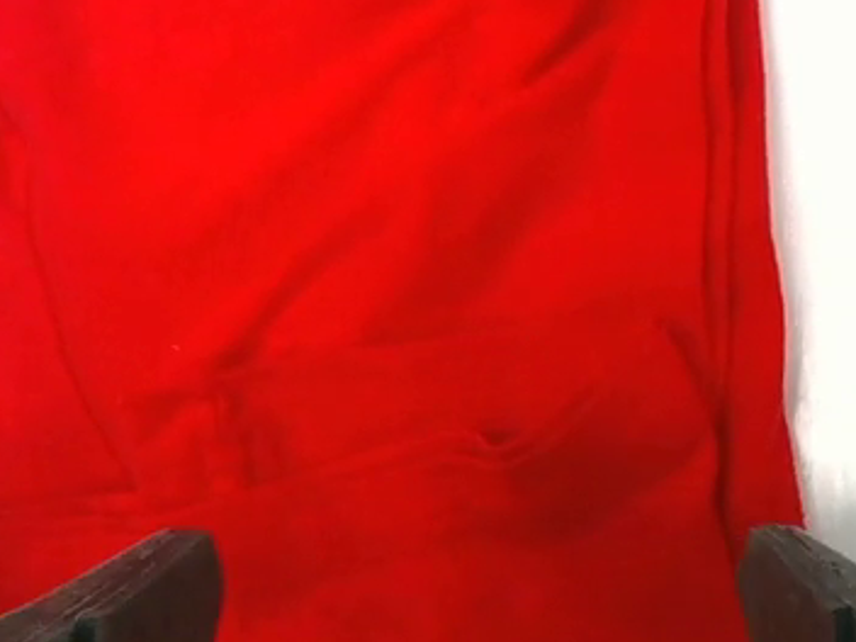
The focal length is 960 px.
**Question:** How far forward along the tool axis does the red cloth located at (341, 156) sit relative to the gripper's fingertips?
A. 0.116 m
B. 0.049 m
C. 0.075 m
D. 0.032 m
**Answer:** A

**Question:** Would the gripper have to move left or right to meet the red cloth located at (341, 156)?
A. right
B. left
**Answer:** B

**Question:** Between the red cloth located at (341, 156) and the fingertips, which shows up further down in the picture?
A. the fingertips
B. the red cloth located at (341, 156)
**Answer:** A

